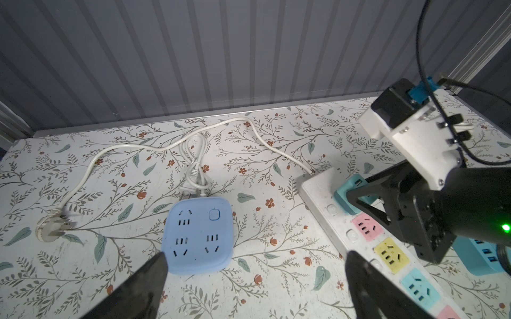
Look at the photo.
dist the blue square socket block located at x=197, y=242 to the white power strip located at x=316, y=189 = 200 millimeters
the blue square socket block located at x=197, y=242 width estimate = 100 millimeters
